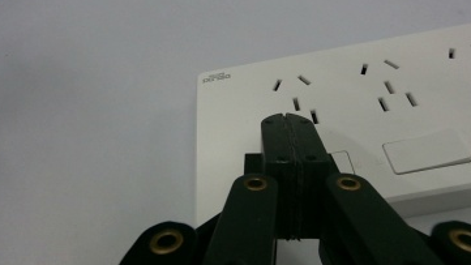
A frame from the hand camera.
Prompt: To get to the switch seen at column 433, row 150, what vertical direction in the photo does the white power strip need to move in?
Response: down

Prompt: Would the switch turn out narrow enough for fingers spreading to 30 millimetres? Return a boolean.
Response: True

